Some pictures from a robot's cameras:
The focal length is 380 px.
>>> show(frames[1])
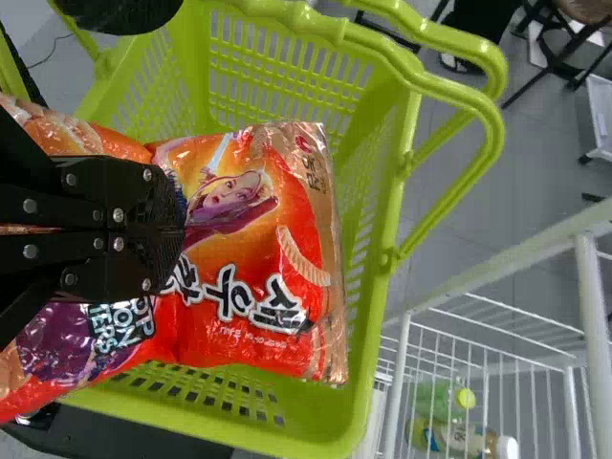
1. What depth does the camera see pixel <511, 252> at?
12.8 inches
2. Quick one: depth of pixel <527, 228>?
60.3 inches
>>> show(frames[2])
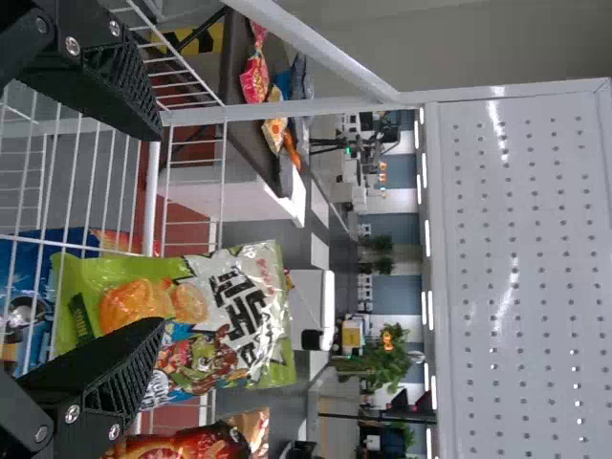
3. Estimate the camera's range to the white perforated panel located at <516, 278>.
15.2 inches
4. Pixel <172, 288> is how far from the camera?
15.0 inches
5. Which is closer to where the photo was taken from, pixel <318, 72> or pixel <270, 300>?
pixel <270, 300>
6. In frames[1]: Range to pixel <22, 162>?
3.8 inches
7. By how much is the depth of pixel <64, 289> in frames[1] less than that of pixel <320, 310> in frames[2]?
127.3 inches
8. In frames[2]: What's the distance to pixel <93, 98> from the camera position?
4.7 inches
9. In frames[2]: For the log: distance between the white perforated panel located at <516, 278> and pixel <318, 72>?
82.1 inches
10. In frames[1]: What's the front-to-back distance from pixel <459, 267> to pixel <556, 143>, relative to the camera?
14.3 inches
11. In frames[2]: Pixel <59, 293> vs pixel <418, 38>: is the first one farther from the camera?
nope
